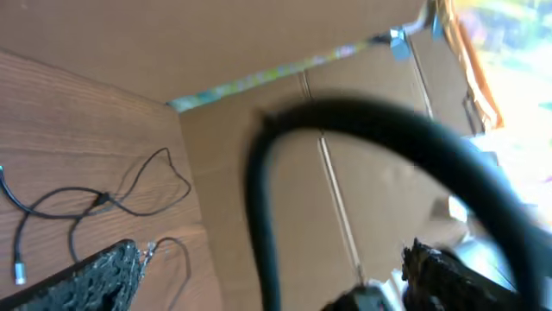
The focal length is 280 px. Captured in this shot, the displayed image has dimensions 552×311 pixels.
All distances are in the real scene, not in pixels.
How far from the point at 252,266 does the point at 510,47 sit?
3.088 ft

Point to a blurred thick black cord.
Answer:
(346, 121)

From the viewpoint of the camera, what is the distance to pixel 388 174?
789 mm

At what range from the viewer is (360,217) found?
80.1 centimetres

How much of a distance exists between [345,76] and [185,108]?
0.523 m

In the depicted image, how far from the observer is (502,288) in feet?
0.210

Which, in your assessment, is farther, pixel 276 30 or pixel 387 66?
pixel 387 66

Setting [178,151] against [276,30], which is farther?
[178,151]

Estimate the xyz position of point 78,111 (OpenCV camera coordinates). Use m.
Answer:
(-0.399, -0.088, 0.560)

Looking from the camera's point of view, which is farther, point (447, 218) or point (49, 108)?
point (447, 218)

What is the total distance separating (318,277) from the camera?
32.38 inches

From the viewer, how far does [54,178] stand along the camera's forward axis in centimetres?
47.5

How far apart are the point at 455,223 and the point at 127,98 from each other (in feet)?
3.027

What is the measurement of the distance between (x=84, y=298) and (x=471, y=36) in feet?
3.120

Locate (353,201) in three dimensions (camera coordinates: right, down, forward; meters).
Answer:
(0.220, 0.132, 0.807)

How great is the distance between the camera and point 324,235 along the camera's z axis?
0.822 meters

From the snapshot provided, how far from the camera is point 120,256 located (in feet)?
0.276

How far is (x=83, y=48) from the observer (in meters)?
0.506
